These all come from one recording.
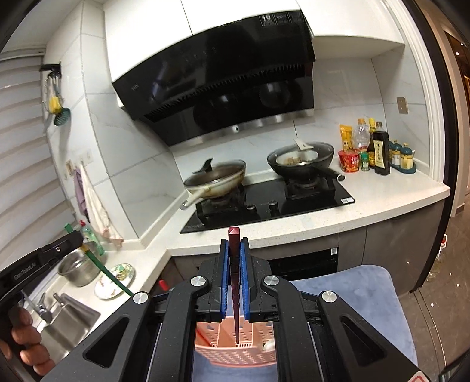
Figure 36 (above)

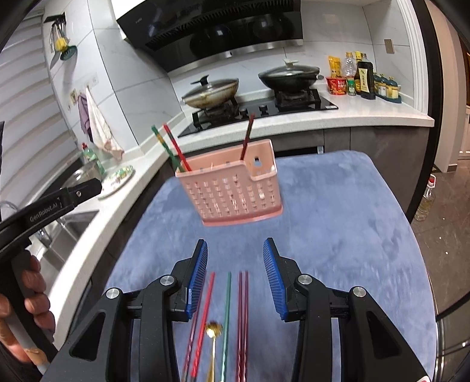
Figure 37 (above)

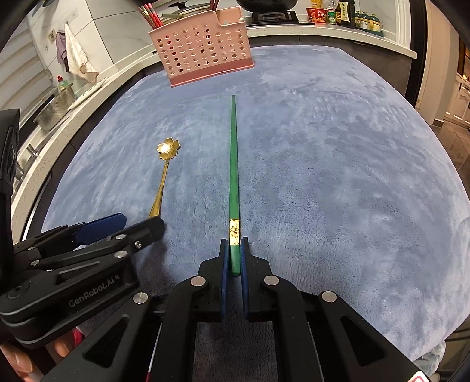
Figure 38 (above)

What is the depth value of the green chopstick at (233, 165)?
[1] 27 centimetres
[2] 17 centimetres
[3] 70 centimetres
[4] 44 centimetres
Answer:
[2]
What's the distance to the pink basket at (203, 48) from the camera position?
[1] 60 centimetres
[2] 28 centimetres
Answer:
[2]
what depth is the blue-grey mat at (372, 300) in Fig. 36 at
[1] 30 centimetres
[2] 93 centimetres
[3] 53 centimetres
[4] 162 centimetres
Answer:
[1]
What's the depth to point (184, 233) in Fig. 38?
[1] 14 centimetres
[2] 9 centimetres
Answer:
[1]
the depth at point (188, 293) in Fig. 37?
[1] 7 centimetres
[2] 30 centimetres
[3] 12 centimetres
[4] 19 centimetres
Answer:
[1]
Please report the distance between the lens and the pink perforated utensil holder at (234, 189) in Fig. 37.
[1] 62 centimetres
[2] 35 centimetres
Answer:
[2]
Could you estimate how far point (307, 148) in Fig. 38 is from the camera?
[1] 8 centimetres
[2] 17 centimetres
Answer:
[2]
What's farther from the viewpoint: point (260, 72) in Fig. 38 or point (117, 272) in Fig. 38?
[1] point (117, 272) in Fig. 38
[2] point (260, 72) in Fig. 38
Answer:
[2]
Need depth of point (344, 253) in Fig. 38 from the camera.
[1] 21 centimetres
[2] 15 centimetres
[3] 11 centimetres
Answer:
[3]
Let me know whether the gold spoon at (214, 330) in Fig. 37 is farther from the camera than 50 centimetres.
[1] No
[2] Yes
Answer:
[1]
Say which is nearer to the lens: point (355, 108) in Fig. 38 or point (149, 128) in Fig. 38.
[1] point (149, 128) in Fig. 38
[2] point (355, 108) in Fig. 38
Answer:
[2]
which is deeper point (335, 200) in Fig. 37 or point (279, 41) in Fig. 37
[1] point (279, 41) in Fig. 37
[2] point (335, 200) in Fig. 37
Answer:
[1]
